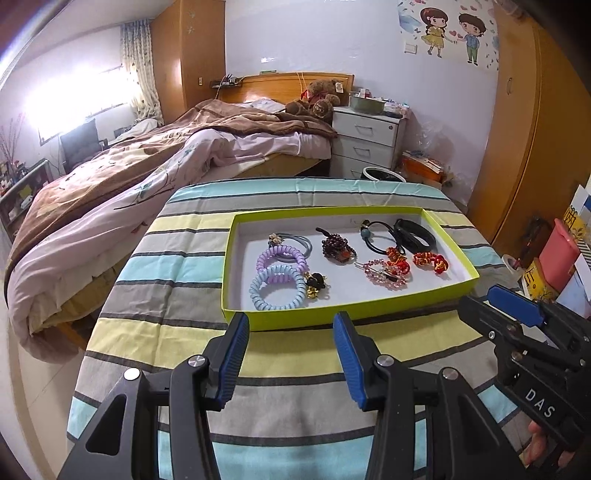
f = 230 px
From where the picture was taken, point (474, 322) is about eleven centimetres away.
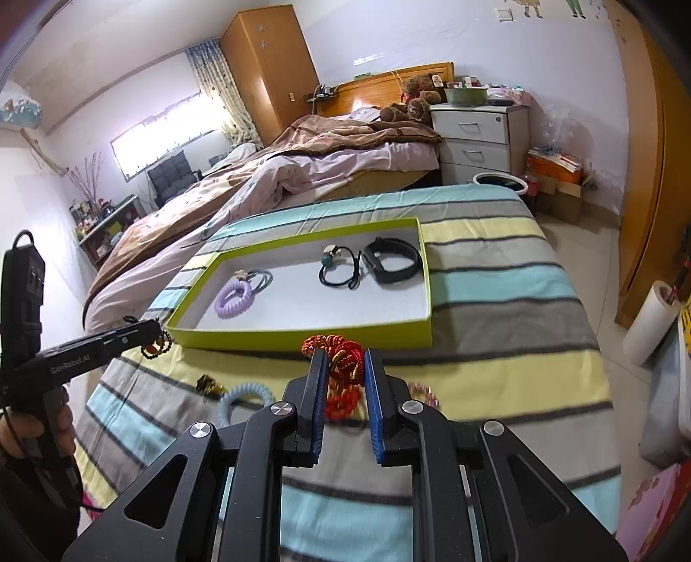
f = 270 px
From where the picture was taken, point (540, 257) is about twenty-two centimetres away.
